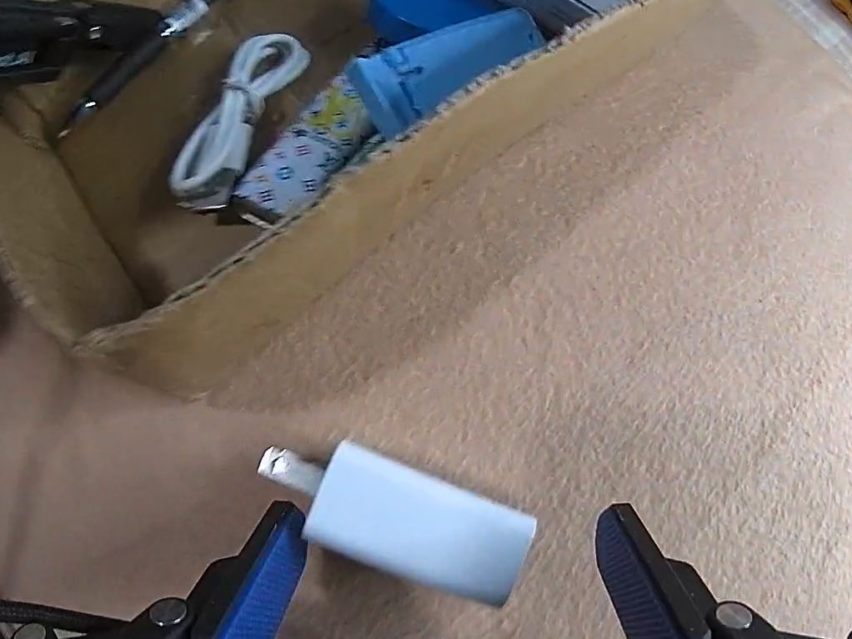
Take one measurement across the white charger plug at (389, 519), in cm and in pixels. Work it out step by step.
Physical size ≈ 2.3 cm
Edges: (369, 567), (411, 467)
Size in the image = √((411 − 369)² + (567 − 467)²) = 108 px
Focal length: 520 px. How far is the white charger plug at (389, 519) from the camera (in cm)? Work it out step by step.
Distance from the camera = focal length × physical size / size in the image = 520 × 2.3 / 108 = 11.1 cm
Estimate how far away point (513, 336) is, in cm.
14.8
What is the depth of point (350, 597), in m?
0.133
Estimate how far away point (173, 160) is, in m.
0.145
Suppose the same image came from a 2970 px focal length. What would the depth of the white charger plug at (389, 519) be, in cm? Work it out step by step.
Distance from the camera = focal length × physical size / size in the image = 2970 × 2.3 / 108 = 63.2 cm
